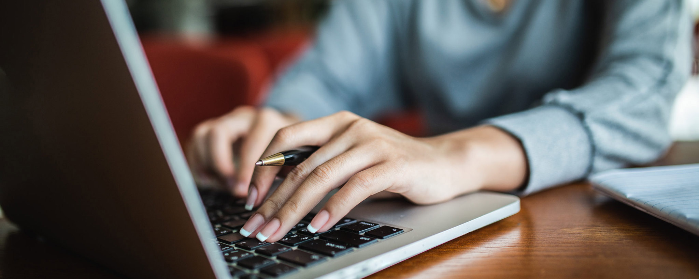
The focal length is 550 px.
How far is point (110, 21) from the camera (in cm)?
23.7
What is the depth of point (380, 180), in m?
0.363
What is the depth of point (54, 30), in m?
0.274
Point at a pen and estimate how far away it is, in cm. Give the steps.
Location: (288, 157)
Endpoints: (255, 164), (317, 149)
Size in the image = √((317 - 255)² + (164 - 149)²) = 64 px
True size ≈ 4.5 cm
Distance = focal length · true size / size in the image = 550 · 4.5 / 64 = 38.7 cm
